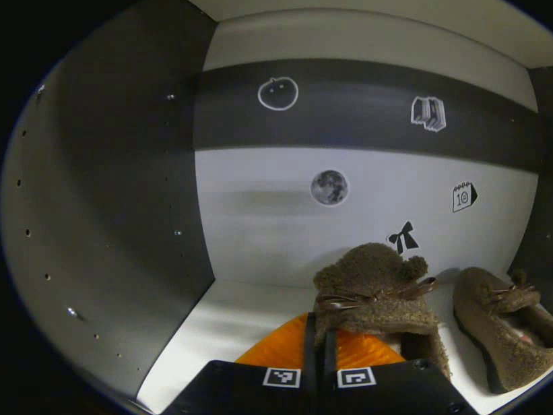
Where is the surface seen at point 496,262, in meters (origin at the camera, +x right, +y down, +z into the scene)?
(0.336, 0.099, 0.190)

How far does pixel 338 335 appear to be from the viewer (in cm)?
9.9

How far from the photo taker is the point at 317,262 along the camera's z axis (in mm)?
252

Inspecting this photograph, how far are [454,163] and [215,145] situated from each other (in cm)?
28.0

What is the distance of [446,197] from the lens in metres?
0.193

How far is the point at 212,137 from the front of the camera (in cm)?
23.4

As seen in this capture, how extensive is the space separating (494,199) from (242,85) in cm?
36.1

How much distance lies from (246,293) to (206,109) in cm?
26.4

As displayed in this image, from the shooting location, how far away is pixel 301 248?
0.826ft

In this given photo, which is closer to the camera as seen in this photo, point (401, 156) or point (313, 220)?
point (401, 156)

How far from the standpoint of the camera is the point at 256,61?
0.198 m

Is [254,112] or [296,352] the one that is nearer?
[296,352]

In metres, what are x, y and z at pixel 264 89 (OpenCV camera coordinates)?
(-0.020, -0.148, 0.206)

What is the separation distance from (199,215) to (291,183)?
130 millimetres

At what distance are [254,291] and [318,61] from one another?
1.075ft

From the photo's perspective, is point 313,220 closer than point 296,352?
No

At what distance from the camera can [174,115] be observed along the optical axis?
193 millimetres

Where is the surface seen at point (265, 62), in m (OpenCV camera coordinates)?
(-0.023, -0.188, 0.196)

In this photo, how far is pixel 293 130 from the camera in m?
0.214

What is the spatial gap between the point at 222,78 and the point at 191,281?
0.280 metres

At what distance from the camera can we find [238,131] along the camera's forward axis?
0.745 feet
